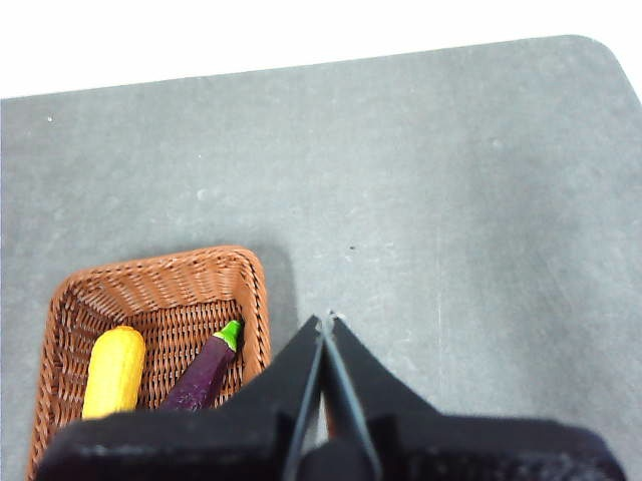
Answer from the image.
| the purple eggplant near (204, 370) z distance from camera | 0.390 m. |
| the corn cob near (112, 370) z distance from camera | 0.384 m. |
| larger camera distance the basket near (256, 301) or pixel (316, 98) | Pixel (316, 98). |
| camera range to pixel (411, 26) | 0.567 m. |
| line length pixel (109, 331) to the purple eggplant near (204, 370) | 0.094 m. |
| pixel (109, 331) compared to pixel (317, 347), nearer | Pixel (317, 347). |
